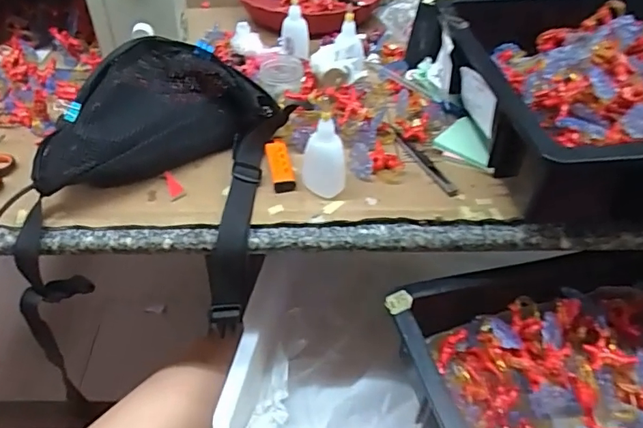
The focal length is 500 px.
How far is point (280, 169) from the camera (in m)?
0.517
